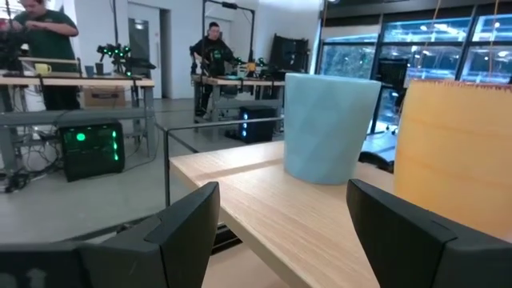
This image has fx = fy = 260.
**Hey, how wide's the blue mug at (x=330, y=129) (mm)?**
77 mm

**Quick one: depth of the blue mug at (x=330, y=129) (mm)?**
227 mm

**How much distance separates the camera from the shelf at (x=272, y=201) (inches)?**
8 in

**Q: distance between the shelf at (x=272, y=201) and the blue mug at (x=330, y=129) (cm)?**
8 cm

